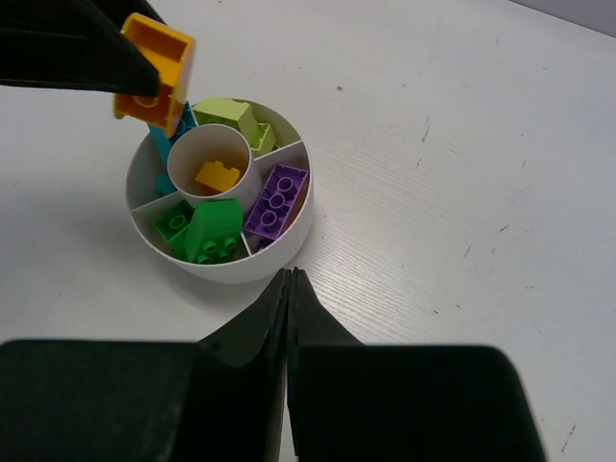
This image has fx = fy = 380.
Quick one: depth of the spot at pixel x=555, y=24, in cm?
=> Somewhere near 45 centimeters.
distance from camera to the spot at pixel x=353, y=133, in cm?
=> I'd estimate 41 centimeters.
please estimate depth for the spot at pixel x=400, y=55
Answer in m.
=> Somewhere near 0.44 meters.
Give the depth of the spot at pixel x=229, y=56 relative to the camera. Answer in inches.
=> Around 18 inches.
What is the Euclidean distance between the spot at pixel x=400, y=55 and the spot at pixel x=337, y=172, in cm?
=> roughly 17 centimeters
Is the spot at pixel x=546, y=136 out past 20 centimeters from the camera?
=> yes
